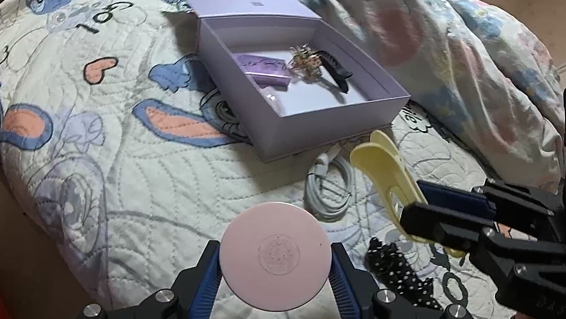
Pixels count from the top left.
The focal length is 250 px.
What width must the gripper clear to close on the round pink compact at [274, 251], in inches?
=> 1.9 in.
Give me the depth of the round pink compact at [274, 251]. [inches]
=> 4.2 in.
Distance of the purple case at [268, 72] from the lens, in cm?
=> 30.8 cm.
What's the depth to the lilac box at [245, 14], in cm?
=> 31.8 cm.
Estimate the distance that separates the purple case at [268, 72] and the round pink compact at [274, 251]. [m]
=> 0.265 m.
